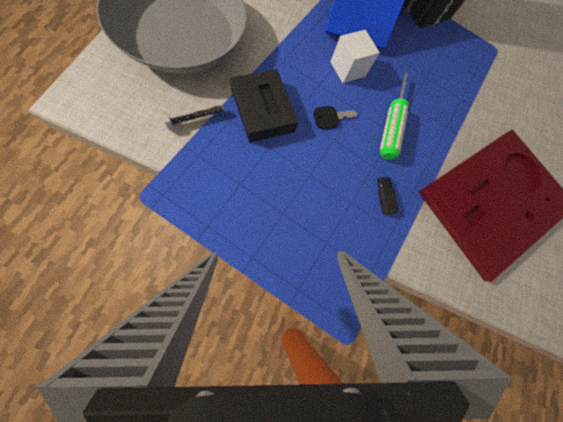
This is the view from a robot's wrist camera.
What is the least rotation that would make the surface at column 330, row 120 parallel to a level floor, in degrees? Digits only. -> 0
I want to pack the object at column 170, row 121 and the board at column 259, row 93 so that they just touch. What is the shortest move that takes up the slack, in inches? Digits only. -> 0.6
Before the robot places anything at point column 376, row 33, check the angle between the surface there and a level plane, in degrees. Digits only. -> 50
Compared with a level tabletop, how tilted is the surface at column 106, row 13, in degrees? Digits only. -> 59
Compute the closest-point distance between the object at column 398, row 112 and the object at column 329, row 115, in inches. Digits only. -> 1.2
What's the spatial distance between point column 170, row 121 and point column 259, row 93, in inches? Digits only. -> 3.4
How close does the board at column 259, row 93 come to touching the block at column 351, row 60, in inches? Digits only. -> 2.8
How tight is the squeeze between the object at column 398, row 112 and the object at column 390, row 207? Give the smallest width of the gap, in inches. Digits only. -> 0.8
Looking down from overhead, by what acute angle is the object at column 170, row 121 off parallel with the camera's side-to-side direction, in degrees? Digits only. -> 23
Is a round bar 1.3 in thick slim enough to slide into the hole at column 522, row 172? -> Yes
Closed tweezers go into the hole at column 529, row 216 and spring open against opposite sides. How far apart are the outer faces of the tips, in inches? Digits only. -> 0.4
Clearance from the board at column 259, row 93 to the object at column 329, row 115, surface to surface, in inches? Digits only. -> 1.0
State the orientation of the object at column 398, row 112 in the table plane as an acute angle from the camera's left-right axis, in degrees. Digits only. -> 72
